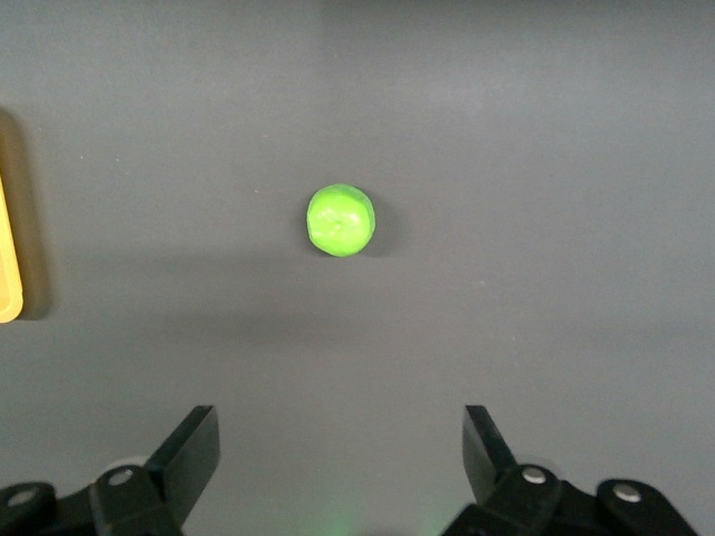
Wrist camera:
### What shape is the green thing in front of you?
It is roughly round, with slightly uneven sides.

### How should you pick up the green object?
Centre the open fingers around it and close them gently, since it could roll away or be squashed.

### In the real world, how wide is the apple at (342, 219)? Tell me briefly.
Measured across, the apple at (342, 219) comes to 74 mm.

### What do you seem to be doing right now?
I seem to be reaching with an open gripper toward a small green object on a grey surface.

